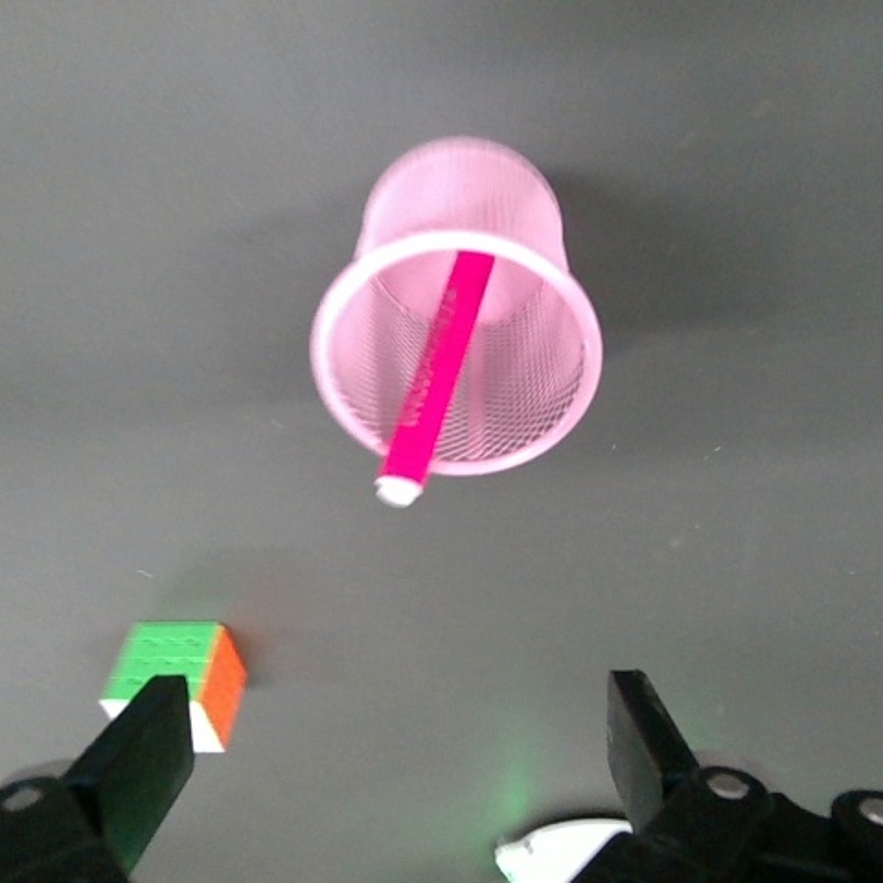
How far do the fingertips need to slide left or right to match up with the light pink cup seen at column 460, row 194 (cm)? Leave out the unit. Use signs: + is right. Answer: +1.4
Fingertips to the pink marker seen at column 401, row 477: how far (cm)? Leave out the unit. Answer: 8.2
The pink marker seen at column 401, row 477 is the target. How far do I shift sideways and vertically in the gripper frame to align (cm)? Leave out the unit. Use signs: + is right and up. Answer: (-0.4, +4.8)
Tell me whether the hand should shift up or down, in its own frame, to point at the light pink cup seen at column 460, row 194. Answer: up
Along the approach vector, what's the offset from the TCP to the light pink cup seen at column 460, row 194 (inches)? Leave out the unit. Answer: 2.8
